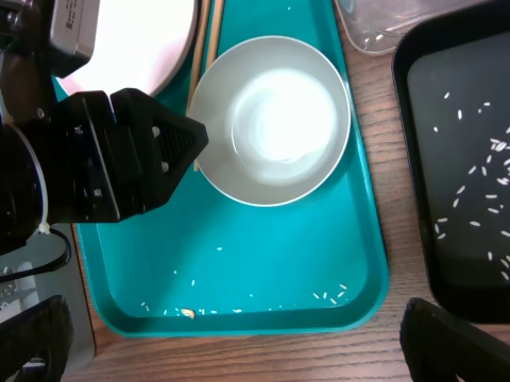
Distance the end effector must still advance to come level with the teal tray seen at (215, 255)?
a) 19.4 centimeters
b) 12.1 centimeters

a

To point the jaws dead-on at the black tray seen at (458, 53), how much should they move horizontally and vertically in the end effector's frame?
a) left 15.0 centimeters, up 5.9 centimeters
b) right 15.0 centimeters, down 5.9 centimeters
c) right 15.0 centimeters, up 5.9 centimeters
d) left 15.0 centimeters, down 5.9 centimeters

c

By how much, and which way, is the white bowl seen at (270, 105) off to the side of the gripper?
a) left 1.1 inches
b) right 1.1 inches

b

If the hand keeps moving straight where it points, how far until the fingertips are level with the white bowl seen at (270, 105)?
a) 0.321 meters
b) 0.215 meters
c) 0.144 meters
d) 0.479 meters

b

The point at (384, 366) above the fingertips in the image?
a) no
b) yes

a

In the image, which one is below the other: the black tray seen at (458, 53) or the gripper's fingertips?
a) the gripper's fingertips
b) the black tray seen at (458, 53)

a

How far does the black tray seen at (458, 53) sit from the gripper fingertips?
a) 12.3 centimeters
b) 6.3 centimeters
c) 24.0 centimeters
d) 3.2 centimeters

c

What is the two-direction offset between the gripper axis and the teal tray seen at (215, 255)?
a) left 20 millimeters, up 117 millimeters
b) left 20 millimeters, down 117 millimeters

b

